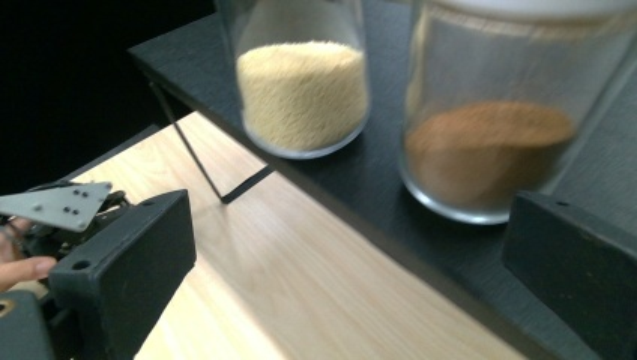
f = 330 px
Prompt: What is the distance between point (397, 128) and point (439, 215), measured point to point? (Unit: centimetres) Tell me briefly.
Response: distance from point (397, 128) to point (439, 215) is roughly 5.8cm

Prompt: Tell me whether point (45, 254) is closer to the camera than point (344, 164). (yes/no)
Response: No

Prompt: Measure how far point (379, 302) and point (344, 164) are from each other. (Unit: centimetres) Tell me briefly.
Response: Straight-line distance, point (379, 302) to point (344, 164): 20.0cm.

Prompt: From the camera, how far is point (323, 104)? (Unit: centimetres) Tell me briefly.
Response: Along the camera's viewing axis, point (323, 104) is 14.7cm out.

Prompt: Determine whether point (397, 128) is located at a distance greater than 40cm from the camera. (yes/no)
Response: No

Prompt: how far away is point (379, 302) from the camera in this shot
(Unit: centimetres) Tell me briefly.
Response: In this image, the depth of point (379, 302) is roughly 30.8cm.

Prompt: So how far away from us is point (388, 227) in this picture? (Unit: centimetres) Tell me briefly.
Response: From the viewpoint of this photo, point (388, 227) is 13.1cm away.

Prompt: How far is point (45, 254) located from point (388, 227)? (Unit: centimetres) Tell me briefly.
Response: Between point (45, 254) and point (388, 227), the distance is 33.5cm.

